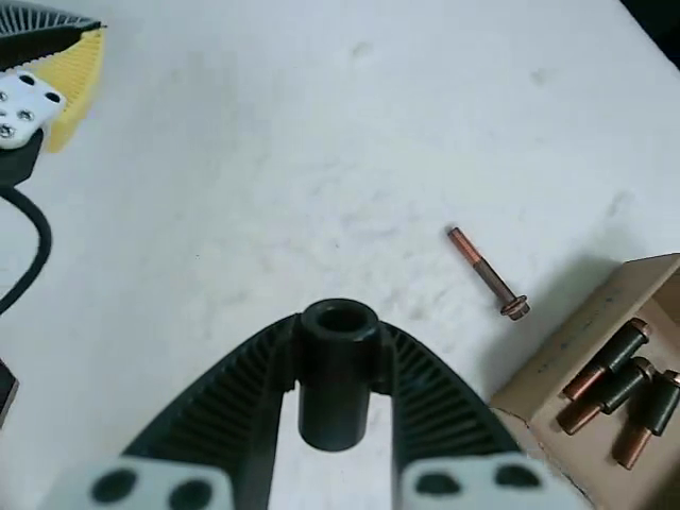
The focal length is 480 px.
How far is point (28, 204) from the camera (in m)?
0.28
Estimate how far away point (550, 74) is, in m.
0.35
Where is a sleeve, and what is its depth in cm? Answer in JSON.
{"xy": [337, 409], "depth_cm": 12.7}
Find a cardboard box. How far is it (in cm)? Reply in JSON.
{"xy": [580, 340], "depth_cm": 29.4}
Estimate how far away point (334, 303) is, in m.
0.13
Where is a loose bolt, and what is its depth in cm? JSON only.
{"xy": [488, 272], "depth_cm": 31.8}
